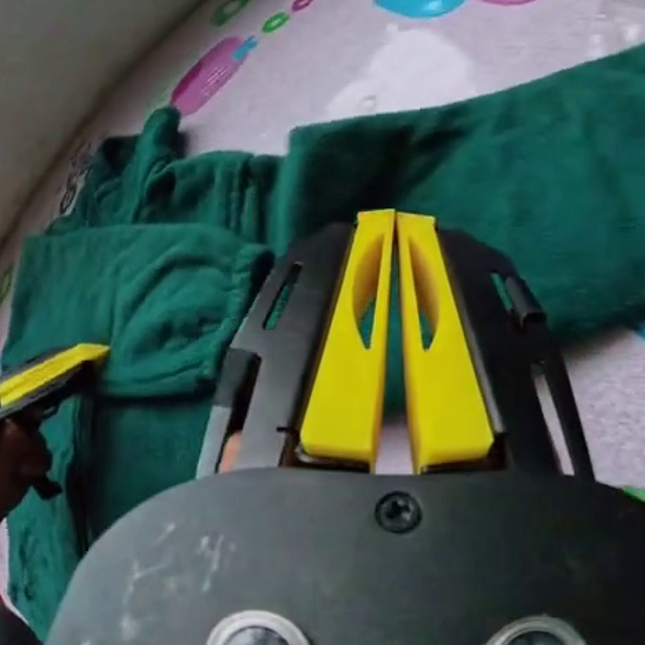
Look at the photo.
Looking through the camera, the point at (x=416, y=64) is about 0.29 metres away.
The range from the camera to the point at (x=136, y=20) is 0.55 metres.
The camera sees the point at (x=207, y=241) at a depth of 0.33 metres.
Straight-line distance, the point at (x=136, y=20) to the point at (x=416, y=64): 0.62 metres.
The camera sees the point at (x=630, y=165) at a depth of 0.17 metres.
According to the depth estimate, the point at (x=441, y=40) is 0.28 metres from the camera.
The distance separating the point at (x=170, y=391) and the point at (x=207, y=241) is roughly 0.13 metres.
